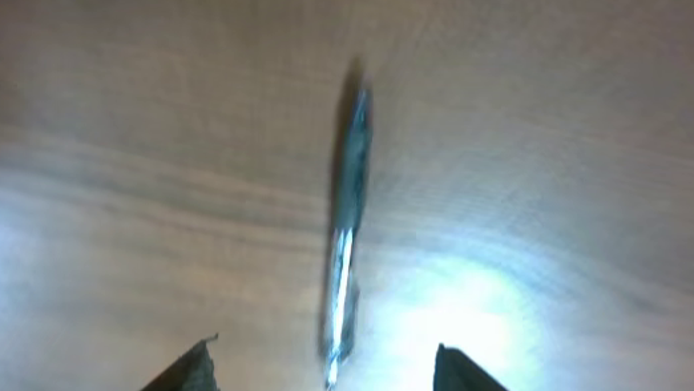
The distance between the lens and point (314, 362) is 21.1 cm.
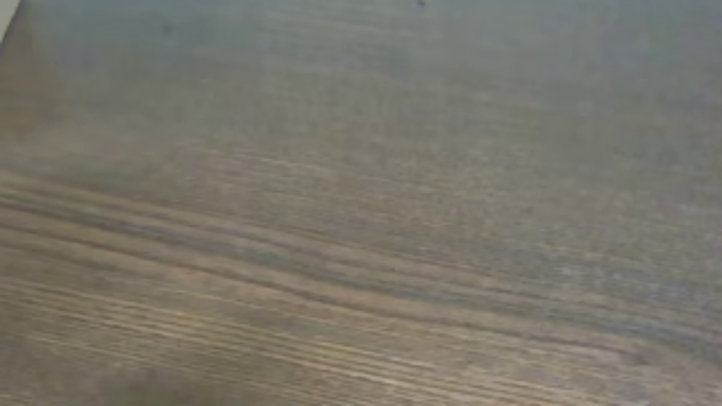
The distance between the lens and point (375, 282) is 28.1 cm.
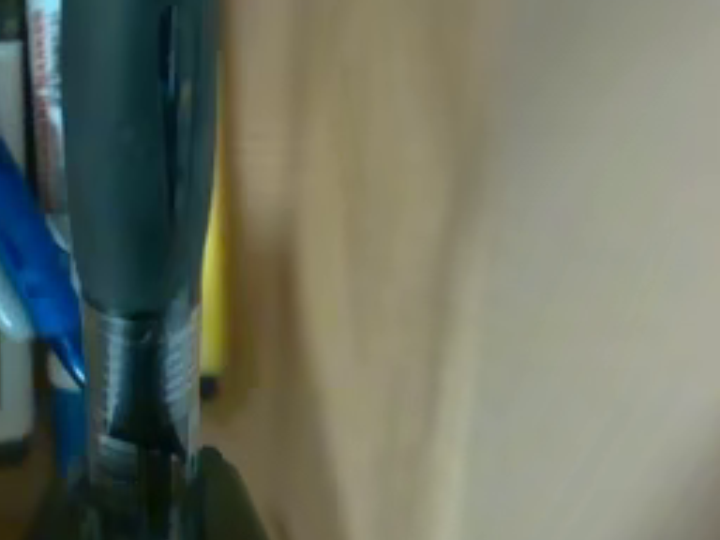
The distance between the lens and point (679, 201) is 17.3 cm.
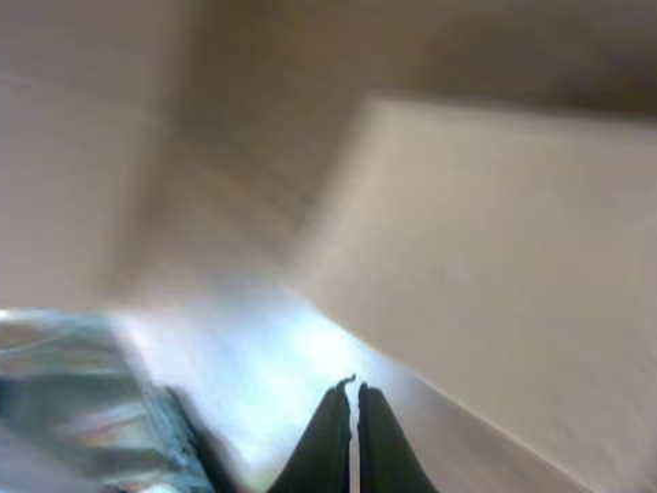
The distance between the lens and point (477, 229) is 21.8 cm.
